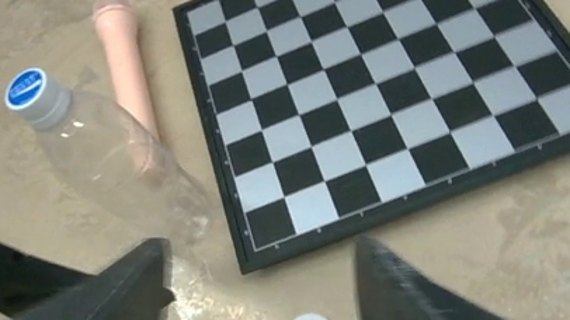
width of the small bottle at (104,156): 6 centimeters.
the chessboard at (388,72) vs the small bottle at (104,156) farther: The chessboard.
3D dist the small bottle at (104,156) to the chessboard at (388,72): 26 centimeters.
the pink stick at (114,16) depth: 58 centimeters.
